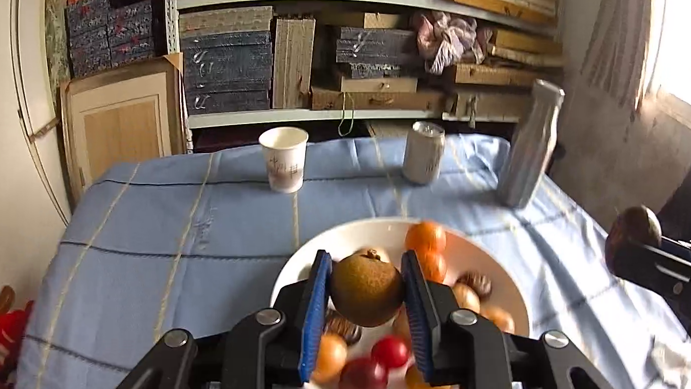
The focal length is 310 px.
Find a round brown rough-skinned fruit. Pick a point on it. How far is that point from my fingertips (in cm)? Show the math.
Where the fingertips would meet: pixel (364, 264), depth: about 13.1 cm
Round brown rough-skinned fruit: pixel (367, 293), depth: about 10.4 cm
Forward = object depth - fingertip depth = 10.4 - 13.1 = -2.7 cm
Right of the fingertips: about 0.1 cm
Down from the fingertips: about 0.4 cm
Straight-line distance = sqrt(forward^2 + right^2 + down^2) = sqrt((-2.7)^2 + 0.1^2 + 0.4^2) = 2.7 cm
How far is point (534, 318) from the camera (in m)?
0.299
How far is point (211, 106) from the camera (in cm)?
119.2
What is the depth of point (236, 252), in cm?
35.5
